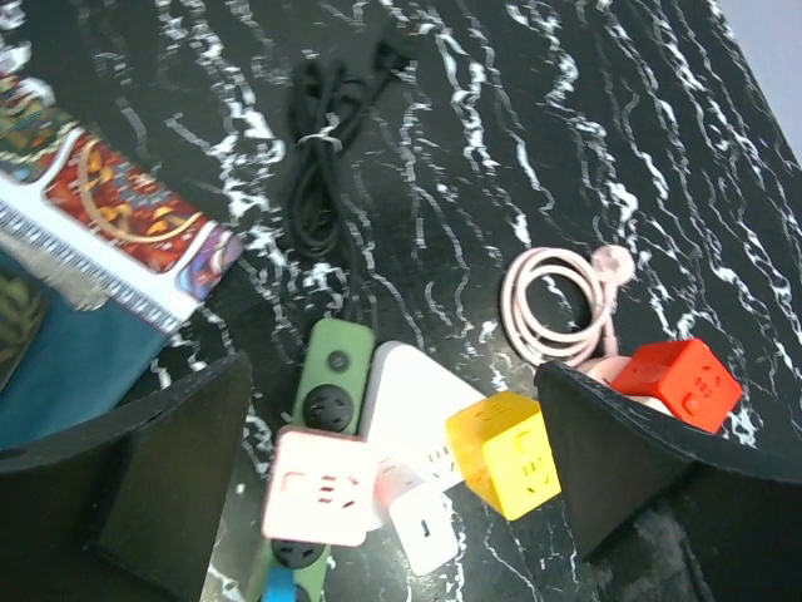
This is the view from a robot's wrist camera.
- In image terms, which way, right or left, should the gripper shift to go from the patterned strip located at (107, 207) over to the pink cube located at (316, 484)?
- Right.
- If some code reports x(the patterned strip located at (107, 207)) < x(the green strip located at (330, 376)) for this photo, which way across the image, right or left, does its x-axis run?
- Right.
